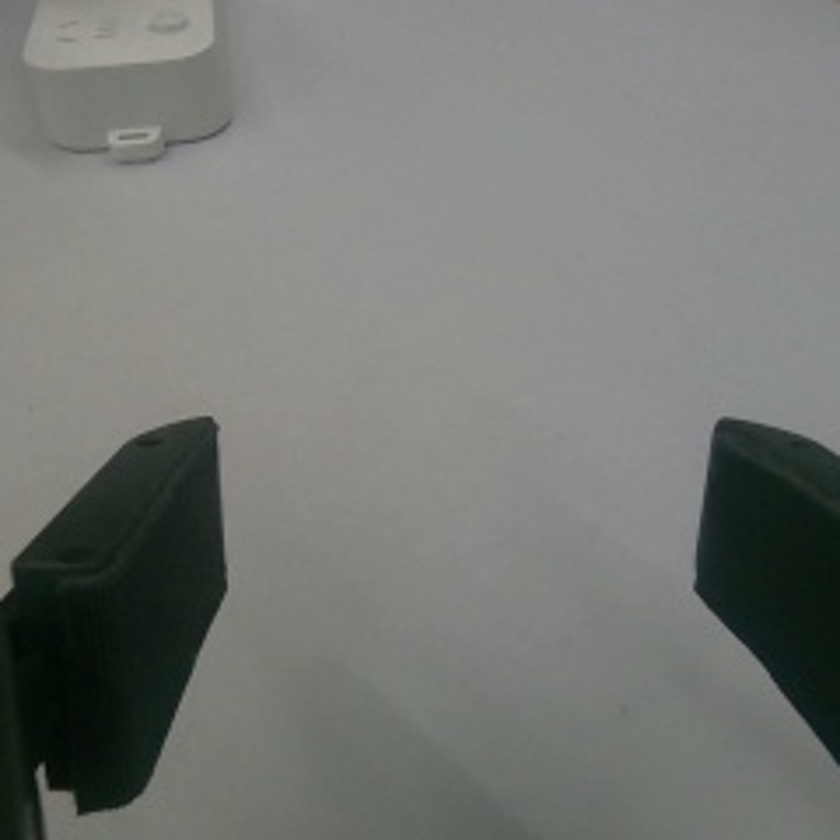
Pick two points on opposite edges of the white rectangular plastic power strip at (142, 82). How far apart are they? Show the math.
Physical size ≈ 6.8 cm
Edge pixels: (29, 82), (229, 82)
Apparent size = 229 − 29 = 200 px
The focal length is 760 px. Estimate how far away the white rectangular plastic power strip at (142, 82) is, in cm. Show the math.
Distance = focal length × physical size ÷ apparent size = 760 × 6.8 ÷ 200 = 25.8 cm
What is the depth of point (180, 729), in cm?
14.5
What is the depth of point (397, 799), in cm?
13.7
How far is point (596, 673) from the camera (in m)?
0.15
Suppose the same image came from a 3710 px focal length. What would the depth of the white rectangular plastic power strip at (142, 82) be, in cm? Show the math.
Distance = focal length × physical size ÷ apparent size = 3710 × 6.8 ÷ 200 = 126.1 cm
